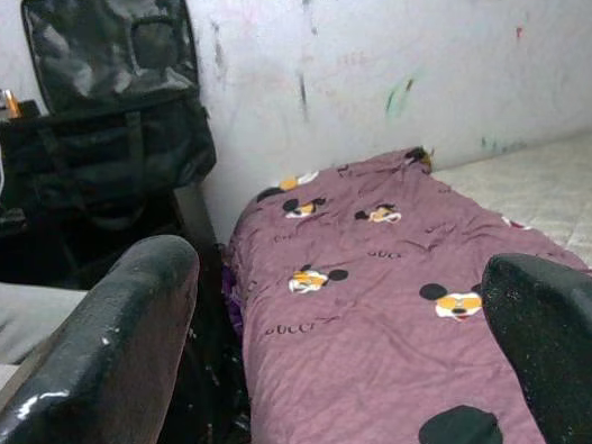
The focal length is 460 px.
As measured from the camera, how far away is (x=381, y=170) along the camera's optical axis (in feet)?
4.689

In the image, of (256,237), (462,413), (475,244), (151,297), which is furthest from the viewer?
(256,237)

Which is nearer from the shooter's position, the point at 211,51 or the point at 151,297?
the point at 151,297

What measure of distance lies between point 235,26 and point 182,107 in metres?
0.423

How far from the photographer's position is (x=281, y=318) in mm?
872

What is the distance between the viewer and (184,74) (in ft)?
4.348

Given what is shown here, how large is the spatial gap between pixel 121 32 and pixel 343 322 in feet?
3.332

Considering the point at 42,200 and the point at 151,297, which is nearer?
the point at 151,297

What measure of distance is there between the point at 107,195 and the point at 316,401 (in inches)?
26.18

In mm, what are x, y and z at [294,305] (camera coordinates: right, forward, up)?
(-3, 900, -164)

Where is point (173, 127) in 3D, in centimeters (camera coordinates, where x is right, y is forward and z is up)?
(-27.1, 103.4, 20.8)

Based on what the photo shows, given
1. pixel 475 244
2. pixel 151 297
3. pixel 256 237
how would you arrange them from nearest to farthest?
1. pixel 151 297
2. pixel 475 244
3. pixel 256 237

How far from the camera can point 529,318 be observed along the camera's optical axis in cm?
8.2

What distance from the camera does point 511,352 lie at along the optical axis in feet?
0.295

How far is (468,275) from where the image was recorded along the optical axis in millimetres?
845

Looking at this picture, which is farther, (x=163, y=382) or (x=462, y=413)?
(x=462, y=413)

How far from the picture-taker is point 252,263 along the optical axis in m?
1.124

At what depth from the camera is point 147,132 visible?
101.9 centimetres

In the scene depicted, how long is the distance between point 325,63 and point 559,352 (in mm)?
1408

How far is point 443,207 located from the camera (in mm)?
1161

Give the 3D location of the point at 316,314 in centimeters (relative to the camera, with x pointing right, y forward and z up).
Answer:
(3.7, 85.3, -17.2)

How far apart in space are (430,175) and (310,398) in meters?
1.003

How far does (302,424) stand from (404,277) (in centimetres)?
38.8
